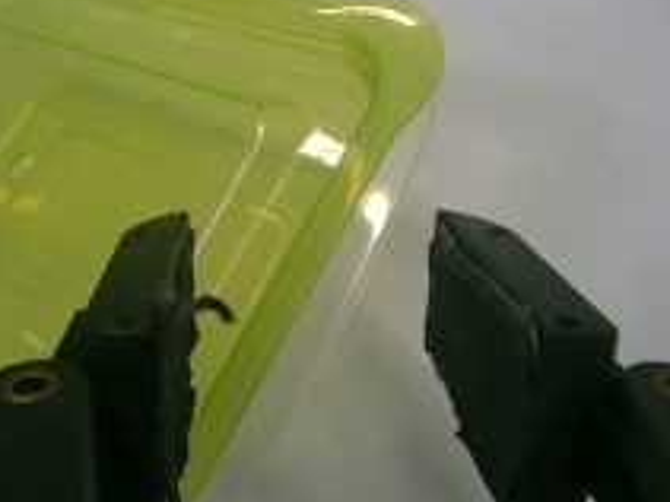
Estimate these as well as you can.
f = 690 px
Prompt: The spot at column 68, row 119: how much farther than the spot at column 401, row 478? Measure in cm. Round it. Use a full sentence.
Response: From the camera, the spot at column 68, row 119 is more distant than the spot at column 401, row 478 by 6 centimeters.

Prompt: Where along the depth axis is the spot at column 58, row 157, counting from the camera? Measure in cm. Round it. Use a full sentence.
Response: The spot at column 58, row 157 lies at roughly 20 centimeters from the camera.

Prompt: The spot at column 576, row 154 is less than 30 centimeters from camera, true? (yes/no)
Response: Yes.

Prompt: How far is the spot at column 439, row 125 from where the picture was taken? Measure in cm. Round it. Use a full sentence.
Response: The spot at column 439, row 125 appears at a camera distance of 18 centimeters.

Prompt: Is the spot at column 185, row 166 nearer to the point the photo was taken from than the spot at column 595, row 386? (yes/no)
Response: No.

Prompt: Next, the distance between the spot at column 58, row 157 and the spot at column 185, row 166. Measure in cm. Round it. Use a full sentence.
Response: Between the spot at column 58, row 157 and the spot at column 185, row 166, the distance is 5 centimeters.

Prompt: How far apart are the spot at column 439, row 125 and the spot at column 595, row 386 in real space, point to point? Measure in cm. Round it. Use a full sentence.
Response: Measured point to point, the spot at column 439, row 125 and the spot at column 595, row 386 are 11 centimeters apart.

Prompt: How far is the spot at column 576, row 154 away from the spot at column 401, row 478? Measure in cm. Round it. Use a full sentence.
Response: The spot at column 576, row 154 and the spot at column 401, row 478 sit about 8 centimeters from each other.

